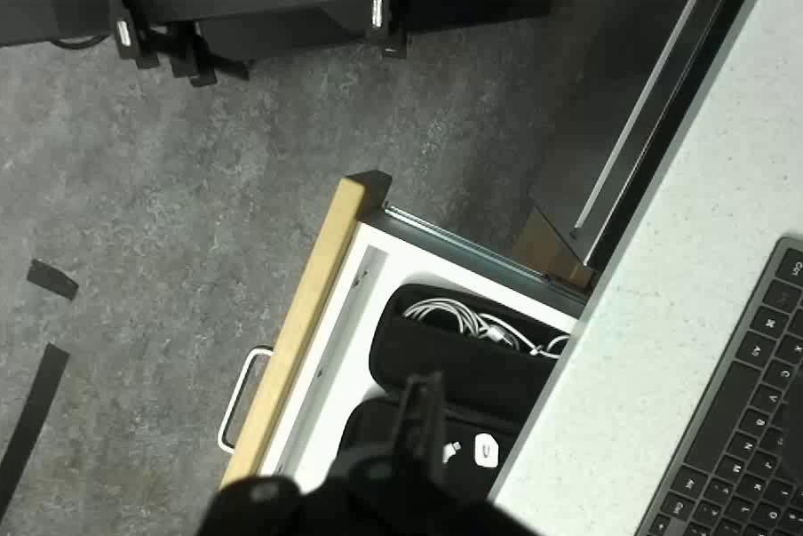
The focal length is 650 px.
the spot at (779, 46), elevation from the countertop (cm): 0.0
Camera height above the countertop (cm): 45.2
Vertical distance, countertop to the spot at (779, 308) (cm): 1.6
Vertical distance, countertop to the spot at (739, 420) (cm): 1.6
